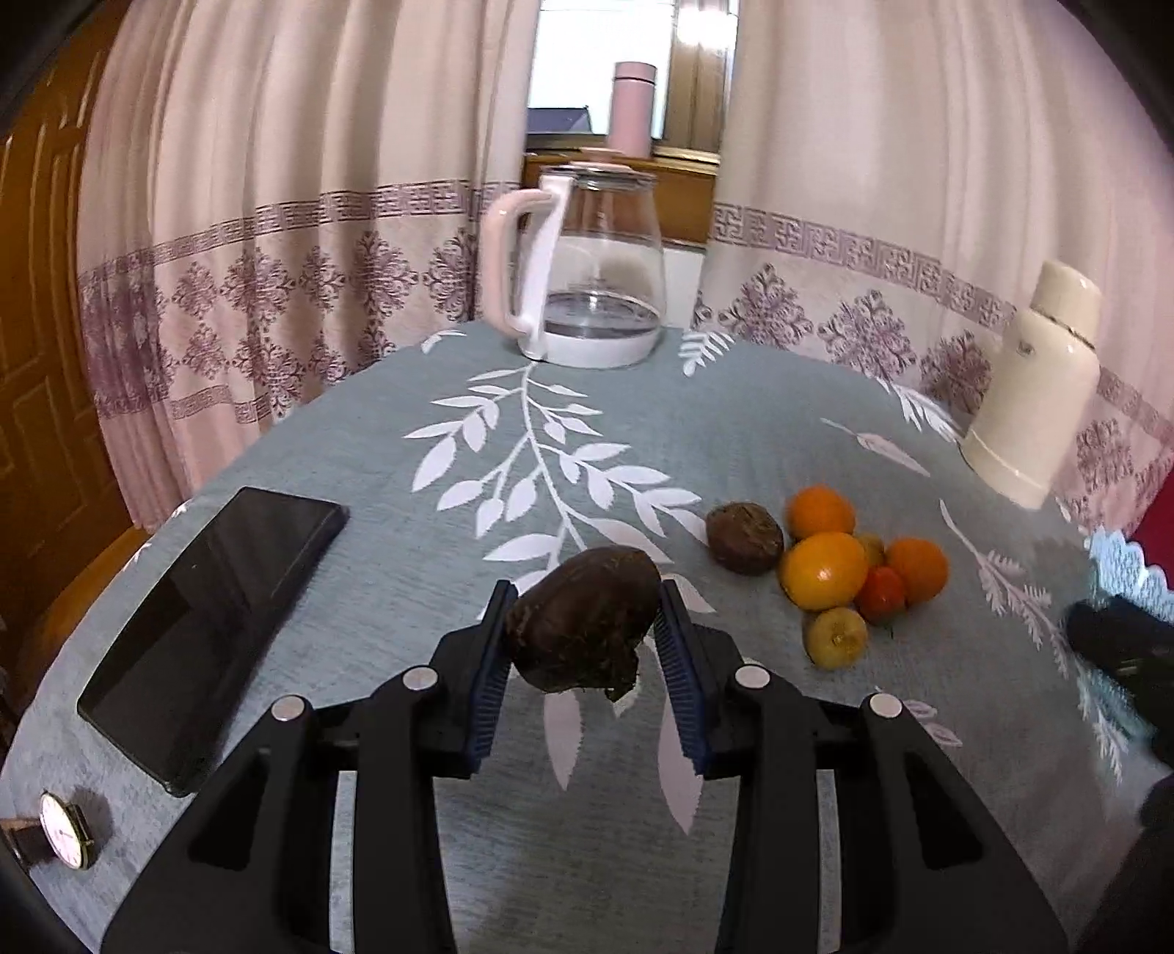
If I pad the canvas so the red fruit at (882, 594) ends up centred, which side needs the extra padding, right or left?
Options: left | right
right
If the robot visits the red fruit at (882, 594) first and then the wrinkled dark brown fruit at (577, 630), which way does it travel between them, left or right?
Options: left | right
left
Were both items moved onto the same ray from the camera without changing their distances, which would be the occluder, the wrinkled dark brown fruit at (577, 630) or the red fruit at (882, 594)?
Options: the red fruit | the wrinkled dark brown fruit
the wrinkled dark brown fruit
